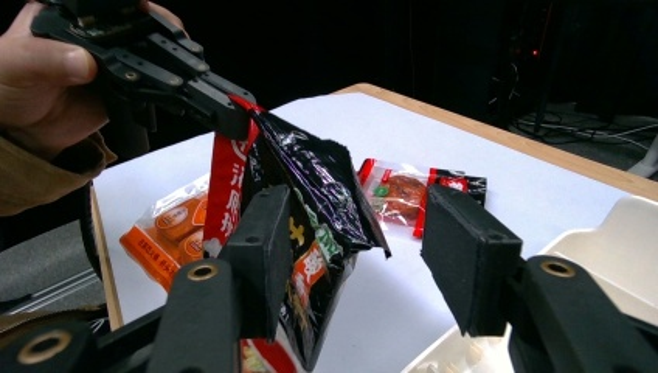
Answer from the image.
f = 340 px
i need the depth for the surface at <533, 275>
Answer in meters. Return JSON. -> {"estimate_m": 0.06}
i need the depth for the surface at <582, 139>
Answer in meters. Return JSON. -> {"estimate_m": 1.67}
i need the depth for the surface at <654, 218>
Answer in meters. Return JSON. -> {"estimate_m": 0.24}
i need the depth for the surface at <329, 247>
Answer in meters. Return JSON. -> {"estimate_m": 0.14}
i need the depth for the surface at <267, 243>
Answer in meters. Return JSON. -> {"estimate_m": 0.07}
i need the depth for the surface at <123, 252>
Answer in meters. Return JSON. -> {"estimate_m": 0.39}
